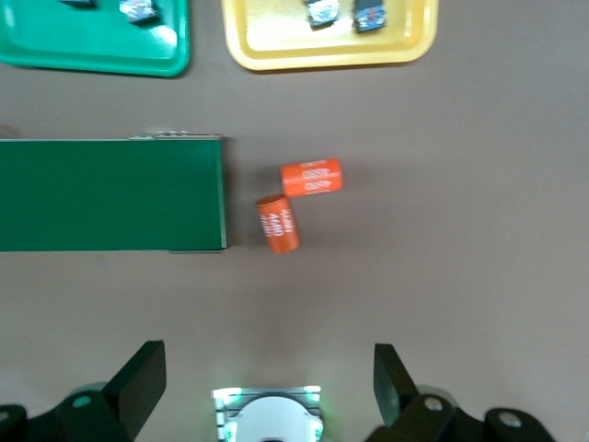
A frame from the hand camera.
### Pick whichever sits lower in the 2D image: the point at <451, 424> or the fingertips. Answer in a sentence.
In the 2D image, the point at <451, 424> appears lower than the fingertips.

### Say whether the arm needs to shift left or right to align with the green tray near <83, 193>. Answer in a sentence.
The green tray near <83, 193> lies to the gripper's left.

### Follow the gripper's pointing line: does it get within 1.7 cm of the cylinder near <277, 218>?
Nope.

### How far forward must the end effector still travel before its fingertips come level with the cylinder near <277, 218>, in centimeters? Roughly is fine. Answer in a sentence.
In the pointing direction, the distance still to close between the jaws and the cylinder near <277, 218> is 35 cm.

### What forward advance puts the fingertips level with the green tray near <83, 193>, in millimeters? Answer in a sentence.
The approach depth from the fingertips to the green tray near <83, 193> is about 308 mm.

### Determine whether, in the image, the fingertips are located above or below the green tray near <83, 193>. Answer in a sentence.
In the image, the fingertips are below the green tray near <83, 193>.

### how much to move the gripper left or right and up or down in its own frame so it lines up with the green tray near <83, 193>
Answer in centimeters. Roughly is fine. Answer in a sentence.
To center the green tray near <83, 193> on the tool axis, the gripper moves 26 cm to the left and 6 cm up.

